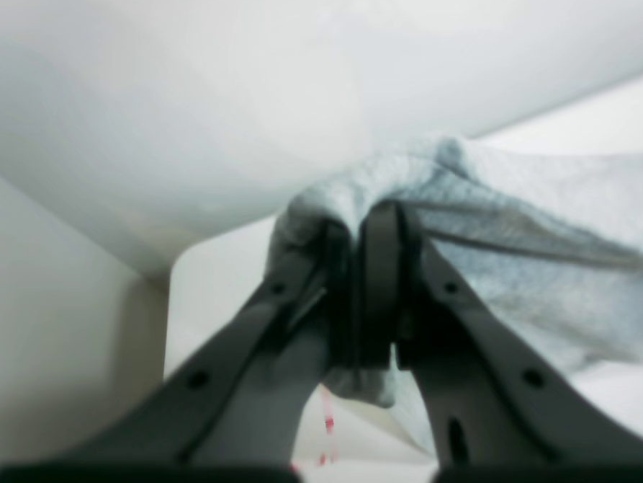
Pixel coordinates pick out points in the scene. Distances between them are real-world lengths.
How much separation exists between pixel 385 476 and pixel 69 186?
0.598m

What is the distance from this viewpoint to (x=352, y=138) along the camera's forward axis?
603 millimetres

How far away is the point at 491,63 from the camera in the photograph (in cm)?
52.7

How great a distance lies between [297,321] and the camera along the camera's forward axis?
0.085m

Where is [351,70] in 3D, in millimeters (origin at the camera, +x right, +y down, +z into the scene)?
(42, -229, 528)

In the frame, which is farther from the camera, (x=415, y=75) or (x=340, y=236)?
(x=415, y=75)

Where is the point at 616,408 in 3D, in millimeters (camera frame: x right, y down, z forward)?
(285, 162, 340)

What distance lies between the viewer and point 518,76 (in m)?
0.540

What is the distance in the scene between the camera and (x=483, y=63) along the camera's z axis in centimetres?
52.7

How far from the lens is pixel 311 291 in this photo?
91mm

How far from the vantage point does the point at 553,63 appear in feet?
1.735

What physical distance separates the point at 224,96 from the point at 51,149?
0.829 feet

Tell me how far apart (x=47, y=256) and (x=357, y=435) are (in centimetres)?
52.8

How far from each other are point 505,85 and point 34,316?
29.45 inches

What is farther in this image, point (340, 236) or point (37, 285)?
point (37, 285)

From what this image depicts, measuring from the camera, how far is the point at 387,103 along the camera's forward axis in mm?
564

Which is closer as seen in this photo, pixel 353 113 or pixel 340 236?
pixel 340 236

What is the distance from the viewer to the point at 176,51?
501 millimetres

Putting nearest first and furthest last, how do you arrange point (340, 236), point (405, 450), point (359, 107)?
point (340, 236), point (405, 450), point (359, 107)

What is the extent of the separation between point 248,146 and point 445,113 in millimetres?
301

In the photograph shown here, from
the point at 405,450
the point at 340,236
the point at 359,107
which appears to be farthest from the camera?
the point at 359,107

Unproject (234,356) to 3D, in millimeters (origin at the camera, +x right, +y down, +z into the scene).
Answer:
(-15, 20, 70)

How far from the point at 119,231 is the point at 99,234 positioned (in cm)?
3.4
